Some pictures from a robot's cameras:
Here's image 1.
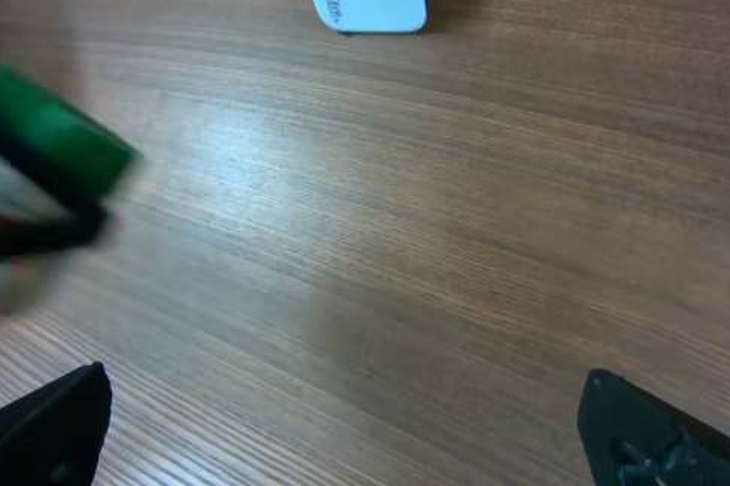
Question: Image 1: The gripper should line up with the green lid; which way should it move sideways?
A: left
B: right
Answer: A

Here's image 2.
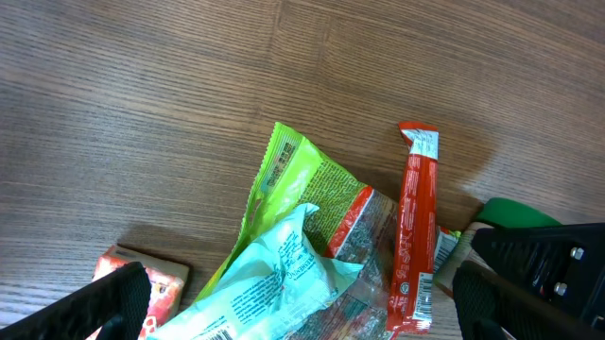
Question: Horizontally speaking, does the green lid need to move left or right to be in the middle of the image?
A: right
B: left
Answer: B

